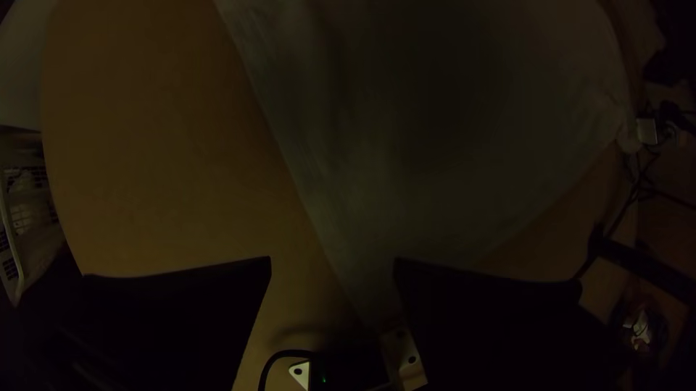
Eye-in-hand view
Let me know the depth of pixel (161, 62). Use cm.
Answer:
Roughly 14.5 centimetres.
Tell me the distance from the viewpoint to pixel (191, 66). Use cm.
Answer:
Roughly 14.8 centimetres.
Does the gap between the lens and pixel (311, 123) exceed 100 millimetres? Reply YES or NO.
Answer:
YES.
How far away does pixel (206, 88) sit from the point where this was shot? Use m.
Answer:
Roughly 0.152 metres.
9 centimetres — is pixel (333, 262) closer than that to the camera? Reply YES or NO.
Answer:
NO.
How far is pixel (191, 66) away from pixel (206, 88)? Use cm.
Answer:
Roughly 2.6 centimetres.
